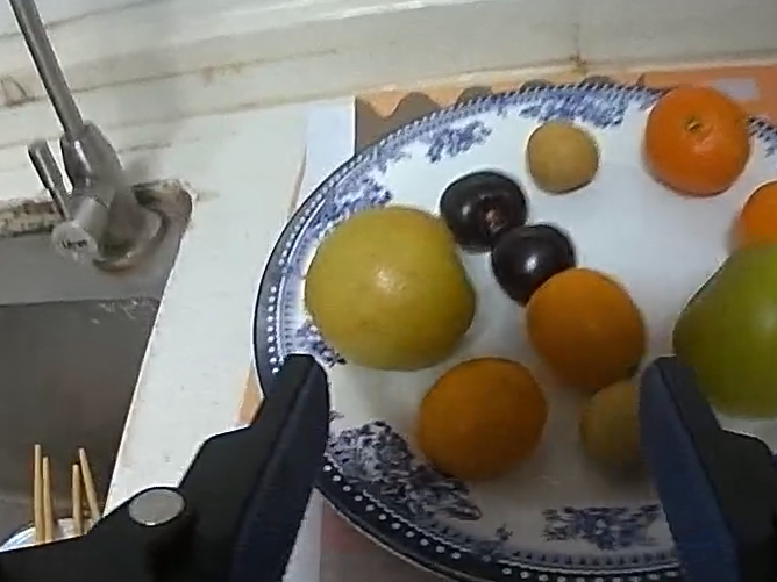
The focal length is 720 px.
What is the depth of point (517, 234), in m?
0.228
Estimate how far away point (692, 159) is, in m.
0.253
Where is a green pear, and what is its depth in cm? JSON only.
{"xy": [761, 328], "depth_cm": 16.4}
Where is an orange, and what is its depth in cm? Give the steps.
Pixel: (482, 415)
Endpoints: (435, 467), (530, 371)
Size in the image = √((530 - 435)² + (467 - 371)²) = 135 px
True size ≈ 3.6 cm
Depth = focal length × true size / size in the image = 720 × 3.6 / 135 = 19.2 cm
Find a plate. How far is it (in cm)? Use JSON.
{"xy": [575, 546], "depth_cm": 16.0}
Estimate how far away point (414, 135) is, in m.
0.297
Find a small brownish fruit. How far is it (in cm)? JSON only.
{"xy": [612, 424], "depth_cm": 17.7}
